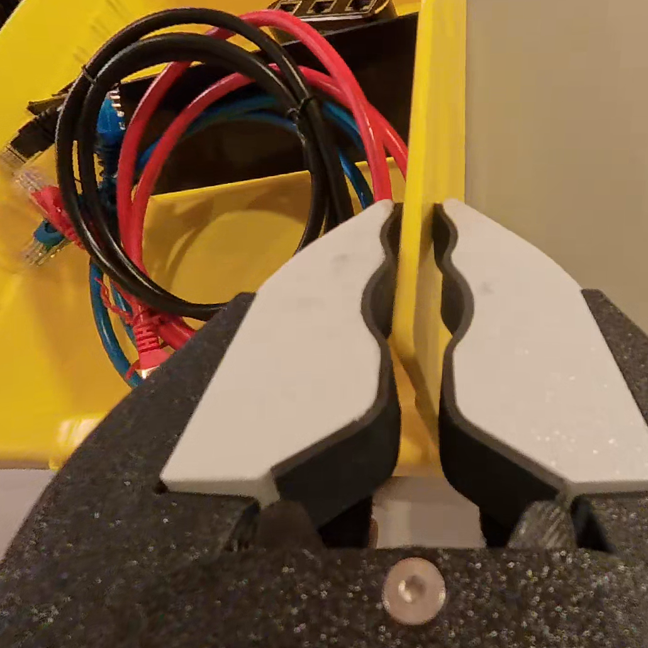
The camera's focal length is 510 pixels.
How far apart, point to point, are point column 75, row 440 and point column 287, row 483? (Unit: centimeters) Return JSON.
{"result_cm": 14.1}
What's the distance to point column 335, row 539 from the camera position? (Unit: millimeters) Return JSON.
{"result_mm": 194}
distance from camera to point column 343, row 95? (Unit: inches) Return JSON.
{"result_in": 7.0}
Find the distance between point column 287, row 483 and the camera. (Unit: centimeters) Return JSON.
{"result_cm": 7.0}
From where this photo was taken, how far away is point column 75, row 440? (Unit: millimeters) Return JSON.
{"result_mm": 190}
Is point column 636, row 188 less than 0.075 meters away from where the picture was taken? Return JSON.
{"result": false}
